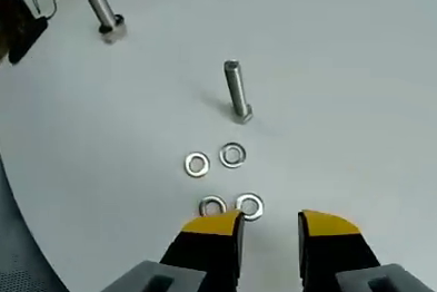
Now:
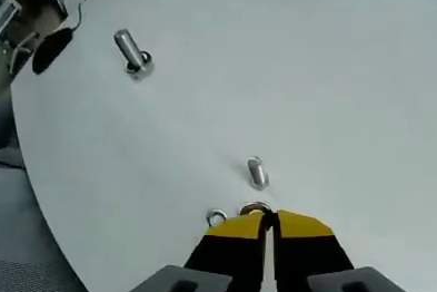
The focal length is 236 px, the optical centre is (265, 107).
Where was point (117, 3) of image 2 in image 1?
out of view
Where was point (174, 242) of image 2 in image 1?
[149, 206]
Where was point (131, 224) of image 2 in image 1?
[101, 191]
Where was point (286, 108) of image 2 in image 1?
[267, 49]
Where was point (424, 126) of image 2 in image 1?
[415, 62]
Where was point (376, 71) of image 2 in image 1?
[357, 15]
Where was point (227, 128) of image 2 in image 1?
[205, 73]
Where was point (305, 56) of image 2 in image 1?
[282, 4]
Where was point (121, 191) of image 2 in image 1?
[91, 155]
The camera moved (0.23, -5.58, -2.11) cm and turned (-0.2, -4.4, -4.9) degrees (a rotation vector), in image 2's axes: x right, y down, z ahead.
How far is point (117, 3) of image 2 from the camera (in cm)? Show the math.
Same point in image 1: out of view, so can't triangulate
Depth by eye ≈ 35.8 cm
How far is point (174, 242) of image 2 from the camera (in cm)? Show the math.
Same point in image 1: (149, 206)
Lens distortion: too large to triangulate
Depth by eye ≈ 17.4 cm
